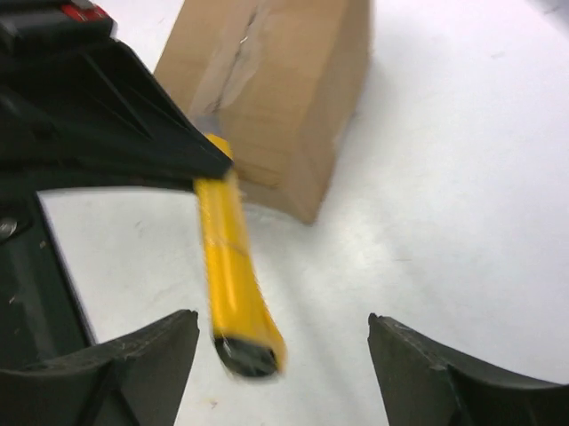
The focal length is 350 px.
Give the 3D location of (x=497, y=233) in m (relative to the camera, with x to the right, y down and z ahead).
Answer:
(0.225, 0.023, 0.364)

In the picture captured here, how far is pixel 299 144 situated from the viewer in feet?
0.819

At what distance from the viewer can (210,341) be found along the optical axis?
407mm

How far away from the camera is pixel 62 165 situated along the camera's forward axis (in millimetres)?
128

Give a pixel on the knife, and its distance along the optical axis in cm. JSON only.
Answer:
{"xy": [229, 276], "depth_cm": 13.6}

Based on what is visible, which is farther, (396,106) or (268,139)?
(396,106)

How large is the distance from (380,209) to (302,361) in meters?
0.190

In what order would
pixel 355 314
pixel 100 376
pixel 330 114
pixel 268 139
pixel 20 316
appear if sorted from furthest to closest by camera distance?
1. pixel 20 316
2. pixel 355 314
3. pixel 330 114
4. pixel 268 139
5. pixel 100 376

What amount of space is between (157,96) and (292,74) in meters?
0.128

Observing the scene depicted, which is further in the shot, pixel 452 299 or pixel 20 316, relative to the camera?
pixel 20 316

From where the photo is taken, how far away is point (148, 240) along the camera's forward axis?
1.495 ft

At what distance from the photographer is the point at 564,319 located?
0.333 m

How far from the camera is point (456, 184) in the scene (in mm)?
385

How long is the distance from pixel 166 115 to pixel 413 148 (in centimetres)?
32.1

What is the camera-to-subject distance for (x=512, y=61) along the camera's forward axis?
399 mm

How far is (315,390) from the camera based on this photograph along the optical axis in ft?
1.212

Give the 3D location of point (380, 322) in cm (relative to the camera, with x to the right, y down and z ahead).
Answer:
(3.4, 3.9, 12.2)

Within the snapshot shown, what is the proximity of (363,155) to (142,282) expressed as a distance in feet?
1.042
